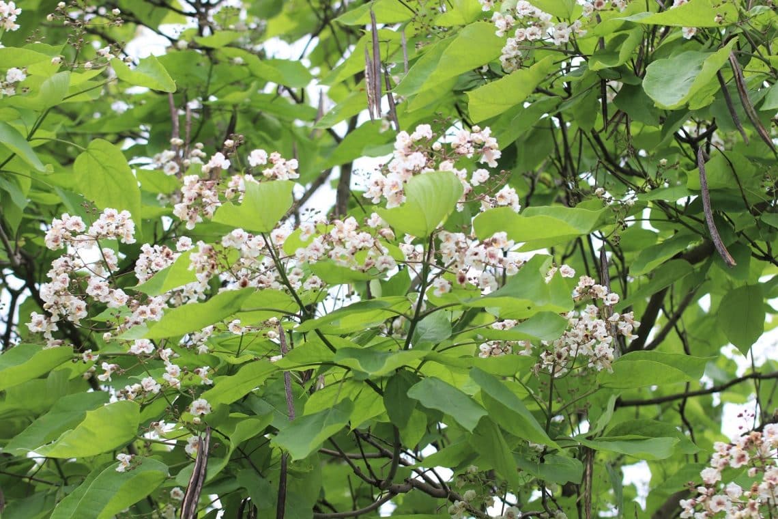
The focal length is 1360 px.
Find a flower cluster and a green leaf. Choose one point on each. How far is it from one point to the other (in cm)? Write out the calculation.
Flower cluster: at (433, 159), depth ≈ 227.4 cm
Green leaf: at (538, 225), depth ≈ 214.2 cm
Difference across the image ≈ 19.8 cm
Depth difference = 227.4 − 214.2 = 13.2 cm
Straight-line distance = √(difference across the image² + depth difference²) = √(19.8² + 13.2²) = 23.8 cm
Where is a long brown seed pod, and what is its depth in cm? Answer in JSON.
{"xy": [710, 212], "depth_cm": 246.6}
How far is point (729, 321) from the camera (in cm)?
301.5
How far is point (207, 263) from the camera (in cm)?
226.3
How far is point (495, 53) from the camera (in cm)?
273.6
